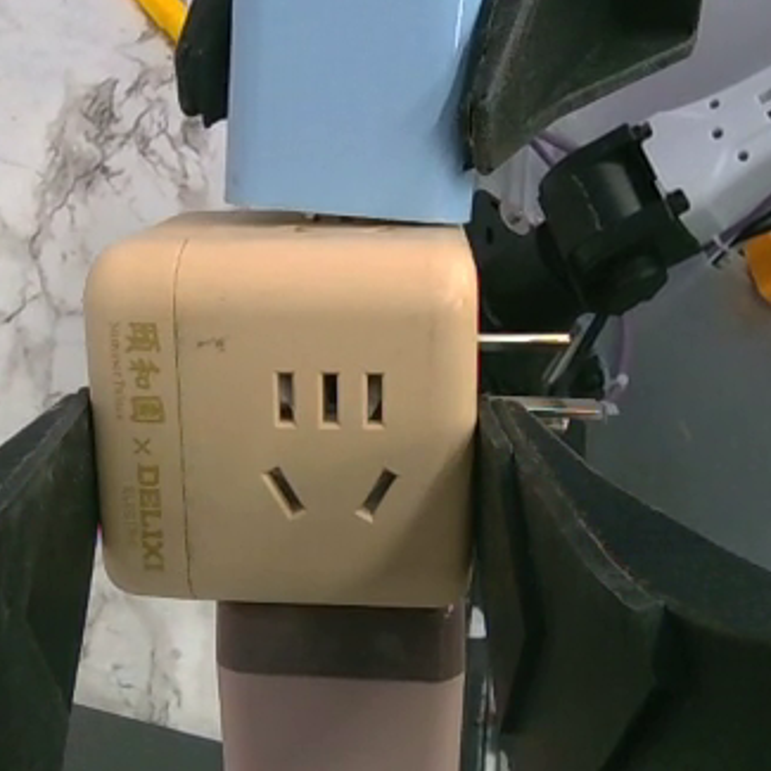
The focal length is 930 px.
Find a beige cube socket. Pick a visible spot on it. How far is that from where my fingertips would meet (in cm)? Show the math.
Where the fingertips would meet: at (295, 421), depth ≈ 14.9 cm
Beige cube socket: at (285, 361), depth ≈ 13.1 cm
Ahead = object depth − fingertip depth = 13.1 − 14.9 = -1.8 cm
Right of the fingertips ≈ -0.1 cm
Down from the fingertips ≈ -1.1 cm
Distance = √(ahead² + right² + down²) = √((-1.8)² + (-0.1)² + (-1.1)²) = 2.1 cm
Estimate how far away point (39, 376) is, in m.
0.392
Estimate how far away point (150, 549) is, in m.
0.137
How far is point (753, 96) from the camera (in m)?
0.483
